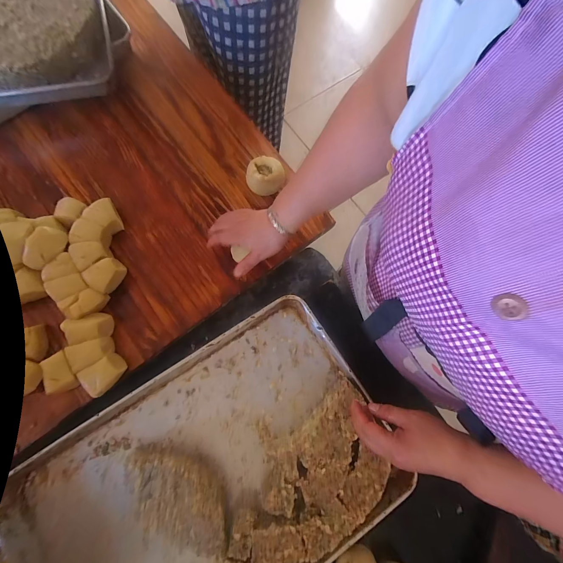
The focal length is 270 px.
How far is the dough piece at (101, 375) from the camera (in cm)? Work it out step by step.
Opposite edges: (83, 388), (125, 361)
True size ≈ 8.7 cm
Size in pixels = sqrt((125 - 83)^2 + (388 - 361)^2) = 50 px
Distance from the camera = focal length * true size / size in pixels = 270 * 8.7 / 50 = 47.0 cm
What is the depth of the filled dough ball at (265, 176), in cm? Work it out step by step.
Opposite edges: (245, 176), (286, 176)
True size ≈ 8.2 cm
Size in pixels = 286 - 245 = 41 px
Distance from the camera = focal length * true size / size in pixels = 270 * 8.2 / 41 = 54.0 cm
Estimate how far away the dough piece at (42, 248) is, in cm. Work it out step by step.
Opposite edges: (58, 229), (27, 267)
True size ≈ 8.6 cm
Size in pixels = sqrt((58 - 27)^2 + (267 - 229)^2) = 49 px
Distance from the camera = focal length * true size / size in pixels = 270 * 8.6 / 49 = 47.4 cm
